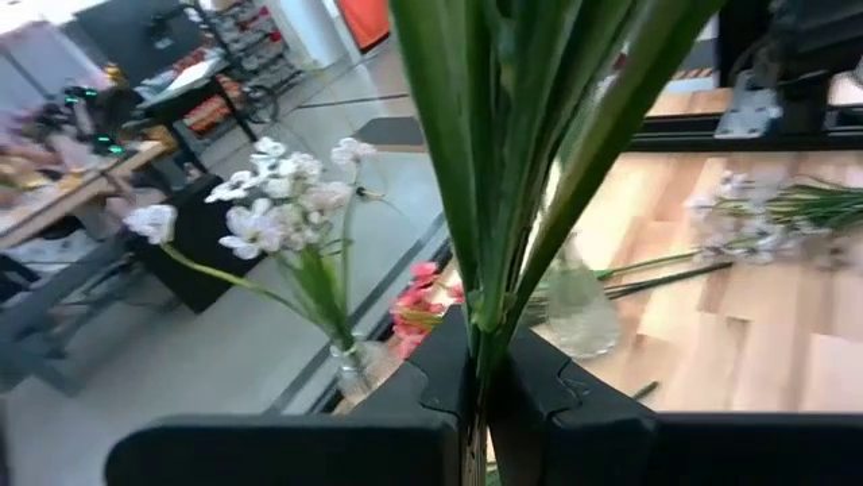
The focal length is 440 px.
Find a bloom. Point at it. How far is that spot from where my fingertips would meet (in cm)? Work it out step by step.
Where the fingertips would meet: pixel (475, 323), depth: about 11.0 cm
Bloom: pixel (151, 220), depth: about 26.8 cm
Forward = object depth - fingertip depth = 26.8 - 11.0 = 15.8 cm
Right of the fingertips: about -18.6 cm
Down from the fingertips: about -3.5 cm
Total distance = sqrt(forward^2 + right^2 + down^2) = sqrt(15.8^2 + (-18.6)^2 + (-3.5)^2) = 24.7 cm
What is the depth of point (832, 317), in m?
0.376
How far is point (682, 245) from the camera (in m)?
0.498
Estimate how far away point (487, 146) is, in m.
0.064
